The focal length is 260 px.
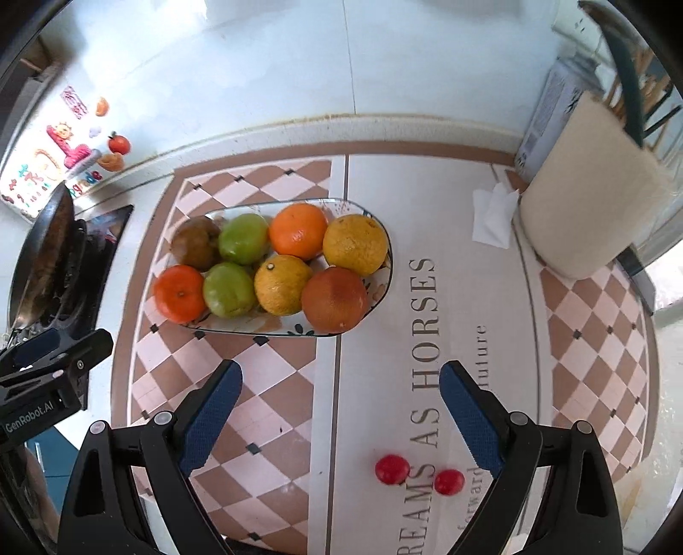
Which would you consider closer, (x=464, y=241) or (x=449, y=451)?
(x=449, y=451)

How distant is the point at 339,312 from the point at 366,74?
1.012 feet

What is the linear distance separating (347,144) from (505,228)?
10.13 inches

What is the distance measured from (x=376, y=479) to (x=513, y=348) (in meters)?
0.20

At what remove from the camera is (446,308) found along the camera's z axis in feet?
0.86

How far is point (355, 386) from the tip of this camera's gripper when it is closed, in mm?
129

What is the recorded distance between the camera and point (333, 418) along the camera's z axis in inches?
9.25

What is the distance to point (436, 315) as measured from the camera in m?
0.26

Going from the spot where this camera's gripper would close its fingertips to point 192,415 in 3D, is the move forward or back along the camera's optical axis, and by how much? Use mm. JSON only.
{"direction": "back", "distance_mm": 58}

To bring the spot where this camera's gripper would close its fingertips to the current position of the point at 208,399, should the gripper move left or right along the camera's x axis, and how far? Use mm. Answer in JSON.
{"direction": "left", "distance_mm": 49}

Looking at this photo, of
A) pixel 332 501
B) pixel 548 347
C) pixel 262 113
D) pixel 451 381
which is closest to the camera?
pixel 451 381

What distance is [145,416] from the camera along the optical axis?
247 mm

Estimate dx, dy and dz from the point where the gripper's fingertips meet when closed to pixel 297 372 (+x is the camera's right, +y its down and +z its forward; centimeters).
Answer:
(-4.3, 4.6, 12.5)

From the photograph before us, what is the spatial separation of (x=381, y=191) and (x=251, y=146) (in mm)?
231

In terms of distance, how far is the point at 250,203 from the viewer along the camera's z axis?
1.116ft

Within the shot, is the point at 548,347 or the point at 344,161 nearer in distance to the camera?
the point at 548,347

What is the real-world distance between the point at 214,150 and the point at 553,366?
58.2 cm

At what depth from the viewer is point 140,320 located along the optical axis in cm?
29.6

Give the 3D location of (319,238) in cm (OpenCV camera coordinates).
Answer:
(-1.9, -5.0, 25.1)

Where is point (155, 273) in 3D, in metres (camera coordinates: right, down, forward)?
(-0.272, -0.025, 0.320)

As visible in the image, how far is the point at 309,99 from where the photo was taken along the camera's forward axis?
0.30 meters

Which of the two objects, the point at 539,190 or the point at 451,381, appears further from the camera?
the point at 539,190

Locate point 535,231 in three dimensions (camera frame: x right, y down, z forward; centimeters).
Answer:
(24.4, -7.3, 25.5)

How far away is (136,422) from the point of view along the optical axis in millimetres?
243

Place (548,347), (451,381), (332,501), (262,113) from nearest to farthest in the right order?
(451,381) → (332,501) → (548,347) → (262,113)

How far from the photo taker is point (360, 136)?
1.158 ft

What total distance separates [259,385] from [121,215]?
45.8 cm
